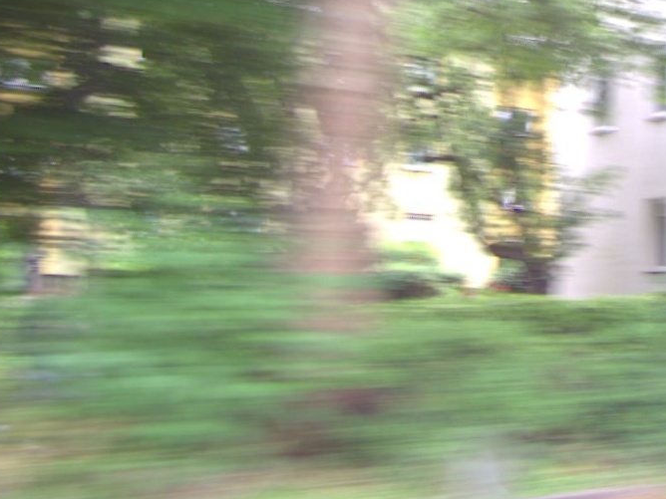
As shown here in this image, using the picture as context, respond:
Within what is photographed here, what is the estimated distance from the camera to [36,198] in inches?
439

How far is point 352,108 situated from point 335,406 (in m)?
1.80

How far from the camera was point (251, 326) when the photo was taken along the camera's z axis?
5.60m

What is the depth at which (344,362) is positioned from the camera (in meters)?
6.16

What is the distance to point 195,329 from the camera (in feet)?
18.7

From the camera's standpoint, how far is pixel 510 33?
1116cm

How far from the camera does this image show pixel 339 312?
6175 millimetres

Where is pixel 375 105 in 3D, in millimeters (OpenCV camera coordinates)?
(293, -920, 6544)

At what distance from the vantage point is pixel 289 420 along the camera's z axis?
242 inches

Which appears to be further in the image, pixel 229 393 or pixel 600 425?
pixel 600 425

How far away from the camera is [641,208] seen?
2050 centimetres

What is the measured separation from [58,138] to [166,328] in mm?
5609

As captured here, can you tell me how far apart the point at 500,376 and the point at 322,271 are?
1.35 meters

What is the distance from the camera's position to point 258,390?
5.28 metres

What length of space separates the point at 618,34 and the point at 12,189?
24.1 ft

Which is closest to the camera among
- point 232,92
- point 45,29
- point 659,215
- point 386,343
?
point 386,343

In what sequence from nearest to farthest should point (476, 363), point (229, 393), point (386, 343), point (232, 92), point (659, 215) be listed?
1. point (229, 393)
2. point (386, 343)
3. point (476, 363)
4. point (232, 92)
5. point (659, 215)

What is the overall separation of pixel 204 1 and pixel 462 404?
380cm

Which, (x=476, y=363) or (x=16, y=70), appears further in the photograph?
(x=16, y=70)

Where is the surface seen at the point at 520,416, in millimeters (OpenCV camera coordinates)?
(1188, 1023, 6117)

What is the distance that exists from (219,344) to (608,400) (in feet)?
8.91

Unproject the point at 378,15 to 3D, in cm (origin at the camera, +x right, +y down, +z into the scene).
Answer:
(30, -146, 643)

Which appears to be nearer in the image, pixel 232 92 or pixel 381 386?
pixel 381 386
